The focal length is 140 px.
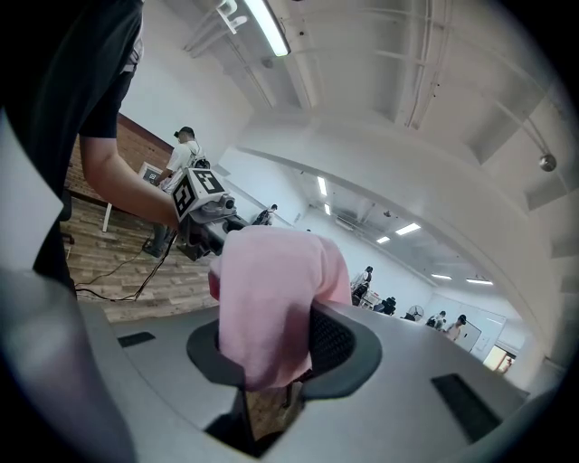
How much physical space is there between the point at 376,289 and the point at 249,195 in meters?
6.107

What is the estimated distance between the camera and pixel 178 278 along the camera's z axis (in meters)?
1.454

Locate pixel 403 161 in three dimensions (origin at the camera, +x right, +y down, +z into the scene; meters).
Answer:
(1.478, -0.884, 1.353)

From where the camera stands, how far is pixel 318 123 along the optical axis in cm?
185.5

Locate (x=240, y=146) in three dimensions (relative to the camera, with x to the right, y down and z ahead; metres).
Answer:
(-0.964, -1.666, 2.391)

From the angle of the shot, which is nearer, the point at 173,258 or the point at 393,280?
the point at 173,258

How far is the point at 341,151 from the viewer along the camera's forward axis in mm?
1672

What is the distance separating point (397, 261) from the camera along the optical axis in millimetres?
4782

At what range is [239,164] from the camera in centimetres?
290.7

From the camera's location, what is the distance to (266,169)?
12.086 ft

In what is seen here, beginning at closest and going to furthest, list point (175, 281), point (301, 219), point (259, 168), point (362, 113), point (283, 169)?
point (175, 281) < point (362, 113) < point (259, 168) < point (283, 169) < point (301, 219)

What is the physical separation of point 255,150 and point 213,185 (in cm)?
246.4

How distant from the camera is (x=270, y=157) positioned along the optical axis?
7.286 feet

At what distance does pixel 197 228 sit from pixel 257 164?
3633mm

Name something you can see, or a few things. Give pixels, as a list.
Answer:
- pink garment (267, 297)

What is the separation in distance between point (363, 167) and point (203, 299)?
2.637 m

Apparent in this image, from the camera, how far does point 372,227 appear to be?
516.6cm

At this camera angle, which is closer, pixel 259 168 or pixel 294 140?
pixel 294 140
